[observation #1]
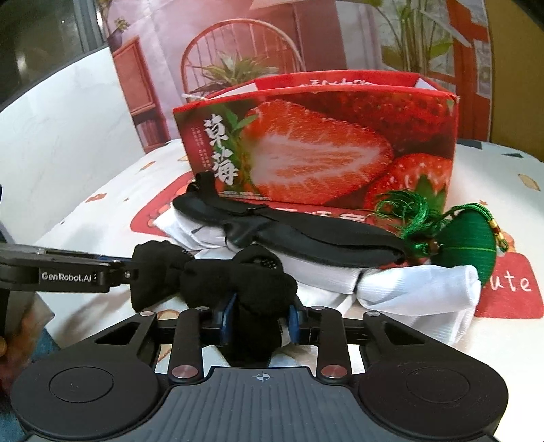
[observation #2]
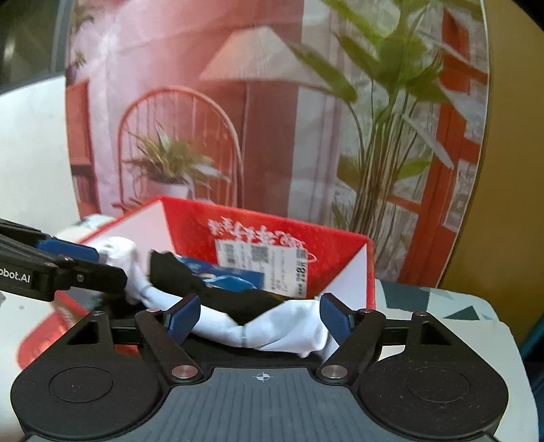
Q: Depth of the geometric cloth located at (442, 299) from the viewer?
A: 39.6 centimetres
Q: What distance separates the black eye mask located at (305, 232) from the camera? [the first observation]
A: 19.2 centimetres
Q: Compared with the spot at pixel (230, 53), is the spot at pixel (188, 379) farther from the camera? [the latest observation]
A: No
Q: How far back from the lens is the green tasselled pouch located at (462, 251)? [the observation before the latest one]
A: 13.2 centimetres
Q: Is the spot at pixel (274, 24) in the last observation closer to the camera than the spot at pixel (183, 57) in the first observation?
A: Yes
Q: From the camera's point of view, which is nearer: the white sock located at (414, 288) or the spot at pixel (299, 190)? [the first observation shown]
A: The white sock located at (414, 288)
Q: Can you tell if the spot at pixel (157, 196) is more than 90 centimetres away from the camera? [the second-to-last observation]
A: No
